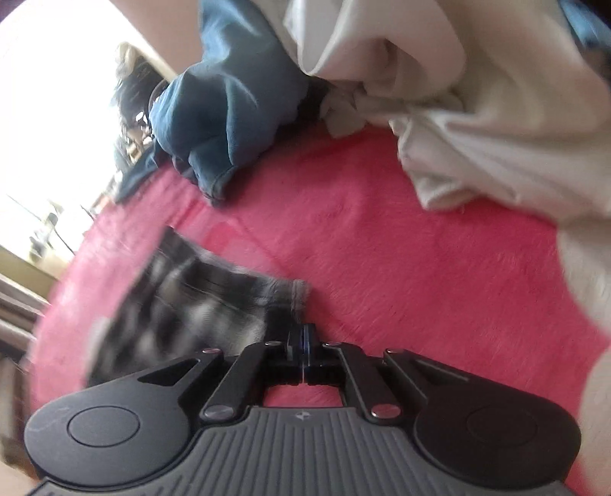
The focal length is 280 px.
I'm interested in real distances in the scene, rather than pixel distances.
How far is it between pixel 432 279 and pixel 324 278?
0.062 meters

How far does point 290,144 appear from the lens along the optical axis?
25.0 cm

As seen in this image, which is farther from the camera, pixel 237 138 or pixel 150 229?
pixel 150 229

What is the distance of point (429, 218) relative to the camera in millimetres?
152

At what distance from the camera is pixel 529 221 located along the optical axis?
0.120 m

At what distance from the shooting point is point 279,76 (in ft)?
0.620

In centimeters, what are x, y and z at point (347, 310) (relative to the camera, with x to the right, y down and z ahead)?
(2.1, 2.5, 15.1)

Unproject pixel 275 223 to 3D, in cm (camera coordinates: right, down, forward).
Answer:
(-2.5, -3.0, 21.0)

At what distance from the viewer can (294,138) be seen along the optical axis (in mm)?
253

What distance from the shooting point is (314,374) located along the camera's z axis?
0.295ft

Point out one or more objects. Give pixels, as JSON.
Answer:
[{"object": "crumpled blue garment", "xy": [228, 107]}, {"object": "plaid shirt", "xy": [199, 305]}, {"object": "white garment", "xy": [477, 114]}]

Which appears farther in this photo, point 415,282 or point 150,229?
point 150,229

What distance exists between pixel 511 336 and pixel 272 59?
0.789 ft

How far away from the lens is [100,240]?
1.446 ft

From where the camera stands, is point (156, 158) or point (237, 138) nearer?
point (237, 138)

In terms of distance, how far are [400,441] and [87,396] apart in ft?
0.250

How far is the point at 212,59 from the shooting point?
0.190 meters

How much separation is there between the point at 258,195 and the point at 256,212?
0.020 m
